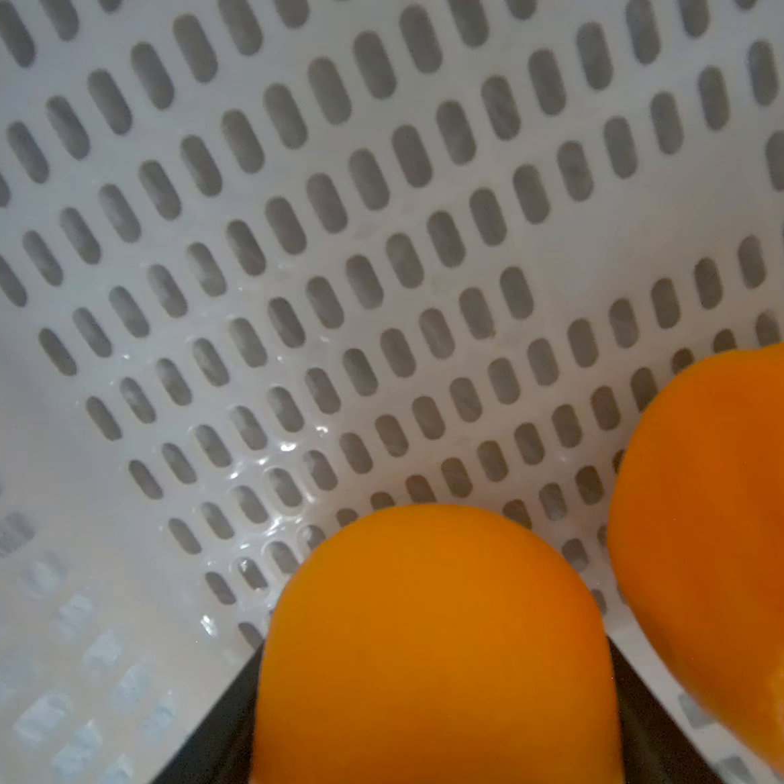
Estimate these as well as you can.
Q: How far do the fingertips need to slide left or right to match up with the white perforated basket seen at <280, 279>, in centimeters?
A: Left by 3.2 cm
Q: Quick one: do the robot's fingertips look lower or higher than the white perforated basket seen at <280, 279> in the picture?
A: Lower
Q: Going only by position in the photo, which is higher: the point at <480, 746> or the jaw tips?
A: The jaw tips
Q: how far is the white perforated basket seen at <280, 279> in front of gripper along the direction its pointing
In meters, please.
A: 0.029 m
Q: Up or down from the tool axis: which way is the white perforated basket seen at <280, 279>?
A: Up
